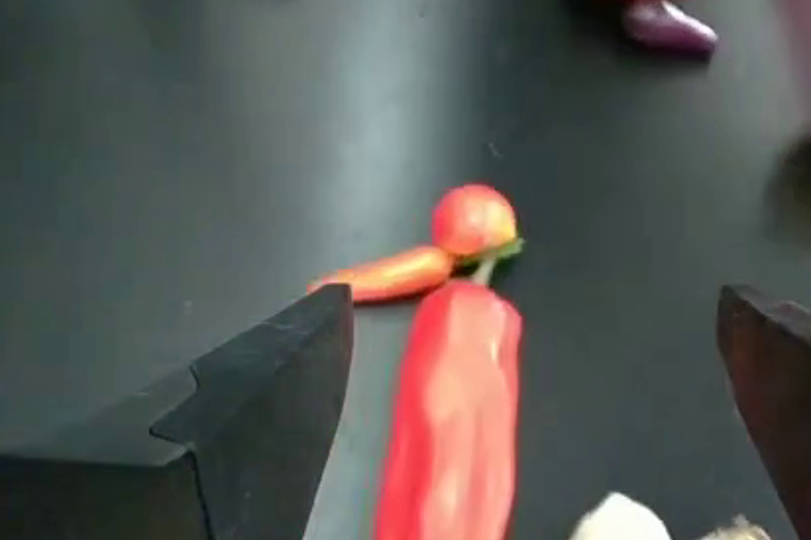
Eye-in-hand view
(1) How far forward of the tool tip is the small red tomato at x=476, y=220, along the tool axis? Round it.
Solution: 0.13 m.
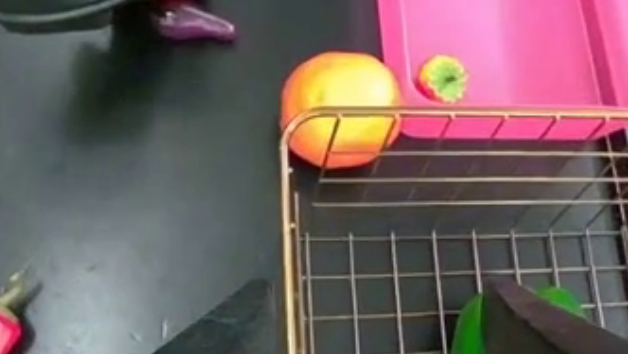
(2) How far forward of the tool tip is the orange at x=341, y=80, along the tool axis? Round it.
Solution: 0.27 m.
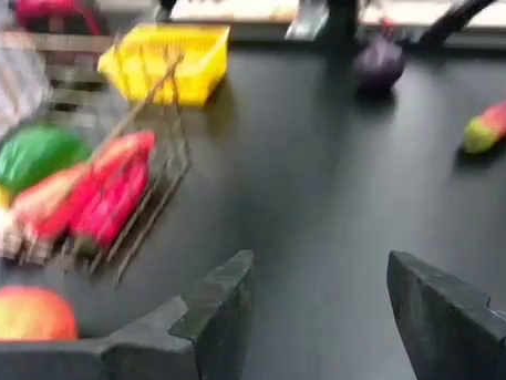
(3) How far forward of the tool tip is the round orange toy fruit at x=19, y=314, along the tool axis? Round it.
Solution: 0.10 m.
